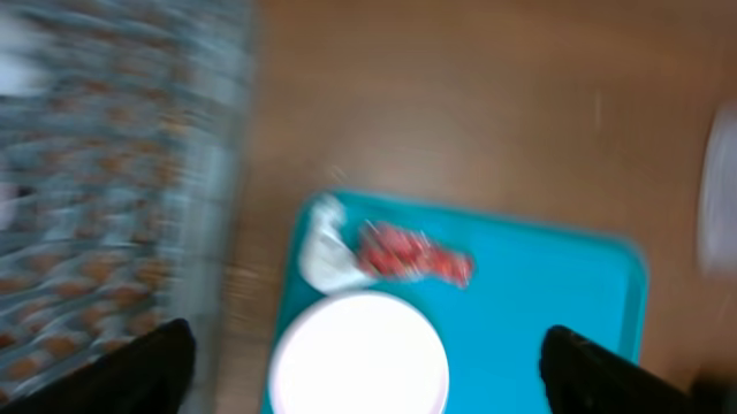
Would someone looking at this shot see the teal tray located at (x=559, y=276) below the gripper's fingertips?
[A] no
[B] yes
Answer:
A
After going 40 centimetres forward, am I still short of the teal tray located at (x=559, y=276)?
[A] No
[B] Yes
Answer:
A
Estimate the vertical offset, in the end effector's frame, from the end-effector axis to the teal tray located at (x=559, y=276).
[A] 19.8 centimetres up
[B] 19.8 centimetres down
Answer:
B
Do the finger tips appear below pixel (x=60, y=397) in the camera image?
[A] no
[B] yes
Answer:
A
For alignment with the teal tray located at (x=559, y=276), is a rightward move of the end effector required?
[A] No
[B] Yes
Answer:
B
